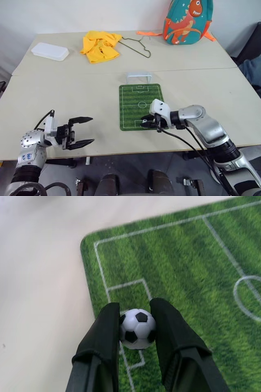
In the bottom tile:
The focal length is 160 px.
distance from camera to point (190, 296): 5 inches
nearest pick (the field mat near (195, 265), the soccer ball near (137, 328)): the soccer ball
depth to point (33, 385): 4 inches
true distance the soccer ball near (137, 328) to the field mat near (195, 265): 4 inches
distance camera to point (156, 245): 6 inches
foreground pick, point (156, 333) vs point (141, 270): point (156, 333)
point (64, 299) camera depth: 5 inches
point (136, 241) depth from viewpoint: 6 inches
